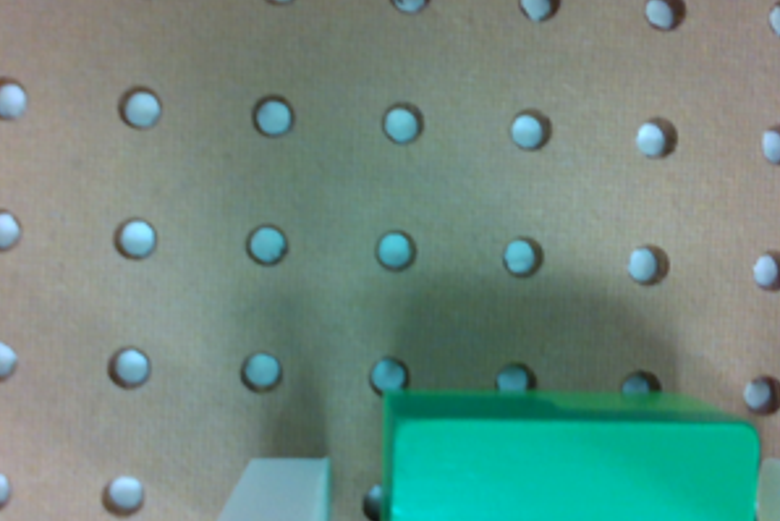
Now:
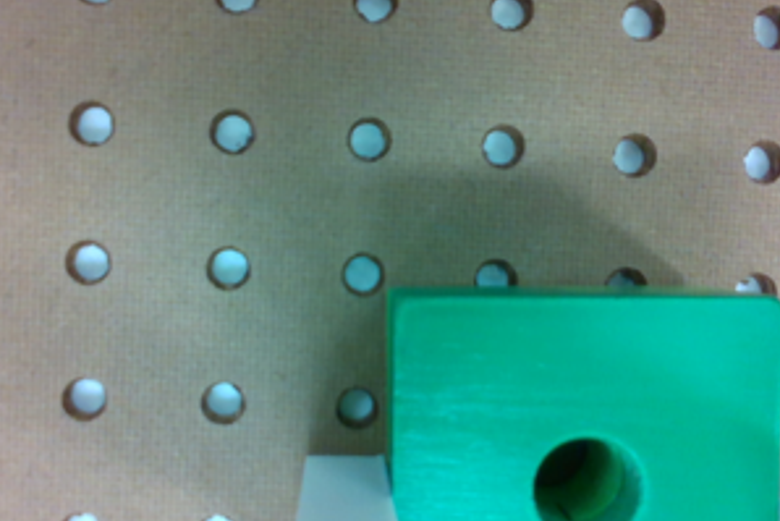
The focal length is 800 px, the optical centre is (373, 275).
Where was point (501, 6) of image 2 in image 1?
[521, 127]
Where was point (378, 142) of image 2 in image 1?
[404, 253]
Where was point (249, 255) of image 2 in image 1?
[281, 359]
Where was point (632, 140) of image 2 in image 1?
[645, 249]
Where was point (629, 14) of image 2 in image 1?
[643, 132]
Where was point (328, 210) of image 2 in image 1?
[357, 318]
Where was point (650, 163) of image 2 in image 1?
[663, 272]
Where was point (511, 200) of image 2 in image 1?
[530, 307]
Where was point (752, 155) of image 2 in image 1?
[761, 264]
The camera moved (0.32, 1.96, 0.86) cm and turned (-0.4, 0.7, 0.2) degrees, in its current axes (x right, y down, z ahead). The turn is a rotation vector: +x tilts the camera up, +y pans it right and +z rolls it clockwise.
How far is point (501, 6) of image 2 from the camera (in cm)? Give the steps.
In image 1: (521, 127)
Lens distortion: small
Without the rotation = (521, 127) rotated by (0.4, -0.7, -0.2) degrees = (511, 121)
Shift in y = 121 - 6 = 115 px
Pixels from centre = 121 - 275 = -154 px
Depth = (focal length * move down - pixels from centre * move ahead) / shift = (800 * 1.96 - (-154) * 0.86) / 115 = (1568 - (-132.44)) / 115 = 1700.44 / 115 = 14.8 cm
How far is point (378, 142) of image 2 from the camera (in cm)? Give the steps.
In image 1: (404, 253)
Lens distortion: small
Without the rotation = (404, 253) rotated by (0.4, -0.7, -0.2) degrees = (394, 247)
Shift in y = 247 - 142 = 105 px
Pixels from centre = 247 - 275 = -28 px
Depth = (focal length * move down - pixels from centre * move ahead) / shift = (800 * 1.96 - (-28) * 0.86) / 105 = (1568 - (-24.08)) / 105 = 1592.08 / 105 = 15.2 cm
